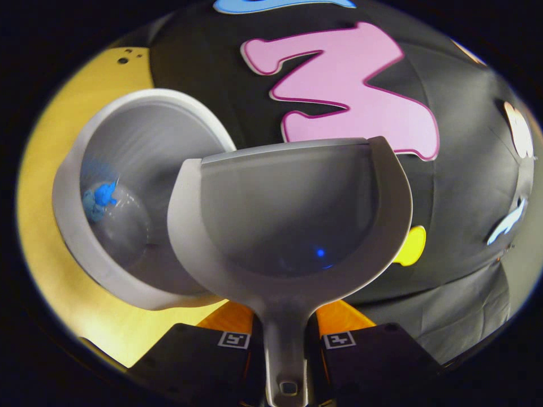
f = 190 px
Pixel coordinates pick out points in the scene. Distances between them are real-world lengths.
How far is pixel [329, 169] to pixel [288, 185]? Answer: The Euclidean distance from pixel [329, 169] to pixel [288, 185] measures 42 mm.
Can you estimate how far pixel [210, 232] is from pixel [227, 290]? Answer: Between pixel [227, 290] and pixel [210, 232], the distance is 72 mm.
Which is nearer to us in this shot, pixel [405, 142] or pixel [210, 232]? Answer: Looking at pixel [405, 142] and pixel [210, 232], the camera sits closer to pixel [210, 232].
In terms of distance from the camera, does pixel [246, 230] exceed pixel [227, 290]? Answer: Yes.
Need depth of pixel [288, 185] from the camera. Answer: Pixel [288, 185] sits 163 mm from the camera.
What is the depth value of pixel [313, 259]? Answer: From the viewpoint of this photo, pixel [313, 259] is 143 mm away.
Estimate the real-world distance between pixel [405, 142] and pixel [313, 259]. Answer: The vector from pixel [405, 142] to pixel [313, 259] has a length of 380 mm.
